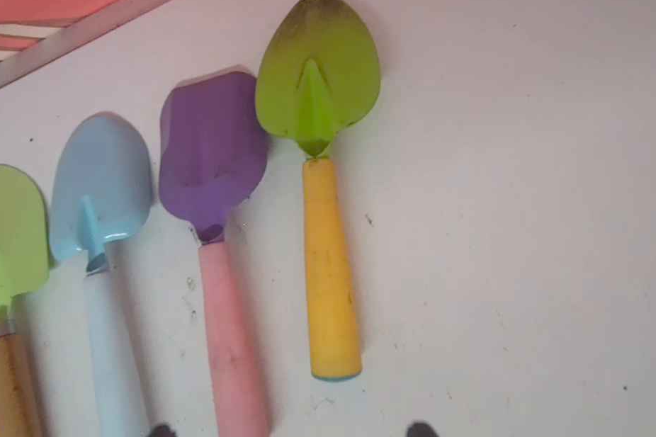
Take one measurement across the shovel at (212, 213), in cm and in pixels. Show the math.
Actual span ≈ 17.4 cm
Endpoints: (212, 77), (214, 408)
Apparent span = √((214 - 212)² + (408 - 77)²) = 331 px
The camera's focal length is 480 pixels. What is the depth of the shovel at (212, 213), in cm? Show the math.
Distance from the camera = focal length · actual span / apparent span = 480 · 17.4 / 331 = 25.2 cm
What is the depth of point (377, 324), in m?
0.249
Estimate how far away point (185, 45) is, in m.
0.317
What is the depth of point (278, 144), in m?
0.284
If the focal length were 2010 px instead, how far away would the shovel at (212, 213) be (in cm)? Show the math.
Distance from the camera = focal length · actual span / apparent span = 2010 · 17.4 / 331 = 105.7 cm
